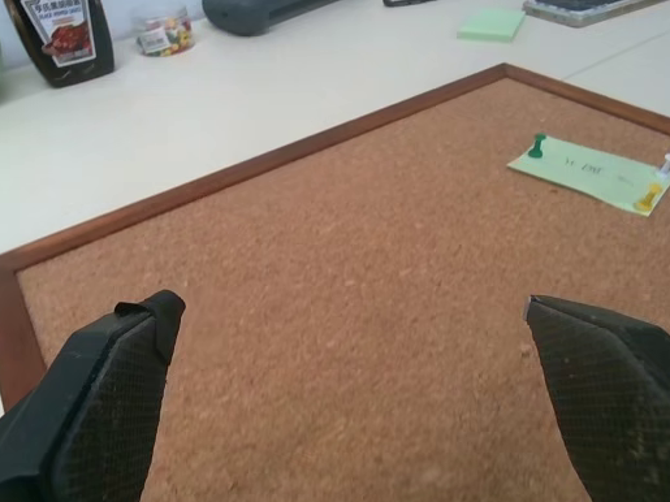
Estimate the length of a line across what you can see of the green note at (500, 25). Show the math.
True size: about 5.4 cm
Edges: (465, 23), (520, 27)
Apparent size = sqrt((520 - 465)^2 + (27 - 23)^2) = 55 px
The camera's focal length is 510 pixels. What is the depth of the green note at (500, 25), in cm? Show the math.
Distance from the camera = focal length * true size / apparent size = 510 * 5.4 / 55 = 50.1 cm
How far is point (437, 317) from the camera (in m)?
0.216
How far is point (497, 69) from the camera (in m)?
0.404
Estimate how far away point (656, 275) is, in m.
0.225
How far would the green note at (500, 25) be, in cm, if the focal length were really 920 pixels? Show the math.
Distance from the camera = focal length * true size / apparent size = 920 * 5.4 / 55 = 90.3 cm
